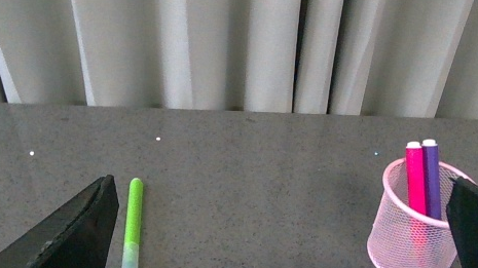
Before grasping the purple pen located at <430, 148>, should you move the gripper right? Answer in JSON.
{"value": true}
How far into the scene is the purple pen located at <430, 148>, counting from the camera? Answer in m. Answer in JSON.
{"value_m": 0.369}
